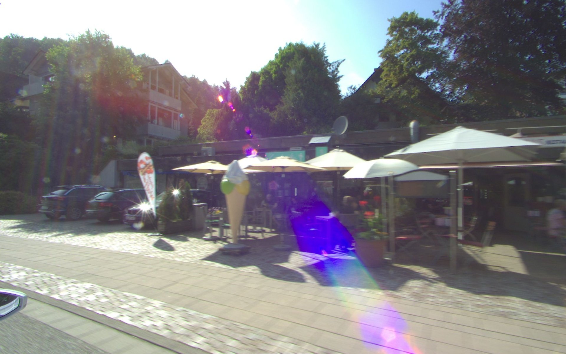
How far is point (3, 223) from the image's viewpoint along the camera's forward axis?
1161 cm

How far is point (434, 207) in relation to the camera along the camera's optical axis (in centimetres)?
1123

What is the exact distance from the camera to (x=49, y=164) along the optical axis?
20.3 metres

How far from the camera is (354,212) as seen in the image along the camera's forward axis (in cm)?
688

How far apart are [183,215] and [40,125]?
71.7 ft

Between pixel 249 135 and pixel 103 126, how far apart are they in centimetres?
1307

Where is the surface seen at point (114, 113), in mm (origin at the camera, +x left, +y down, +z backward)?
(13009, -5141, -22344)

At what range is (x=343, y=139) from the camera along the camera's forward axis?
49.9ft

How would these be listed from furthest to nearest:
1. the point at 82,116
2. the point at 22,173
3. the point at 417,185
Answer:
the point at 82,116
the point at 22,173
the point at 417,185

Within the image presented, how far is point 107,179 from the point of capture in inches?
736

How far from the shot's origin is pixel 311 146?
15.4 metres

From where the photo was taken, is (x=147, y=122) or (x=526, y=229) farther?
(x=147, y=122)

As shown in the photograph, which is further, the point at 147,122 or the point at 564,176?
the point at 147,122

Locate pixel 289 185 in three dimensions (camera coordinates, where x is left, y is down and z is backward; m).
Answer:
(-0.35, 0.18, -15.56)

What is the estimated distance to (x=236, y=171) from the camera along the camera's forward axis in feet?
21.6

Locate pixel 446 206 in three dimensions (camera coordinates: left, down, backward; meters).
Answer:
(-6.28, 0.90, -11.16)

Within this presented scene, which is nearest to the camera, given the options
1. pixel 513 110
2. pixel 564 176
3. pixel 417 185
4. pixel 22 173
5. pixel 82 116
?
pixel 417 185

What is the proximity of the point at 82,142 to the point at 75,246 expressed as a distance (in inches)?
755

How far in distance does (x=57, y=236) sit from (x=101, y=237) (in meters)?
1.46

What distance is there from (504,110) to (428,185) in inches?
1255

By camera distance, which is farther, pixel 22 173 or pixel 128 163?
pixel 22 173

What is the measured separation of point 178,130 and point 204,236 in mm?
25396

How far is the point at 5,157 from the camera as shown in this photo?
61.2 ft
